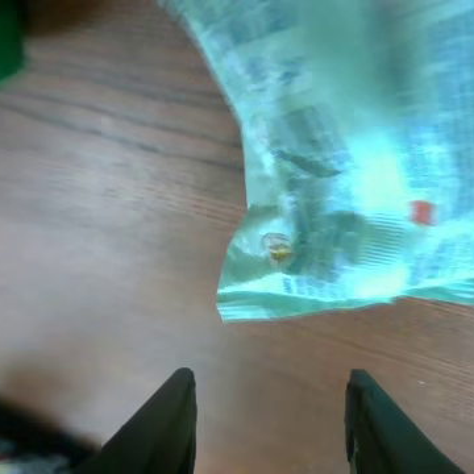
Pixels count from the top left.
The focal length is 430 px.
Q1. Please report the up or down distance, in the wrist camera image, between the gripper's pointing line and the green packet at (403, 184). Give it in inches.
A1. up: 1.4 inches

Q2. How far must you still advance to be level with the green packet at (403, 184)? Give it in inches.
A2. approx. 1.4 inches

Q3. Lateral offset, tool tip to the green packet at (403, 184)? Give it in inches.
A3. right: 1.4 inches

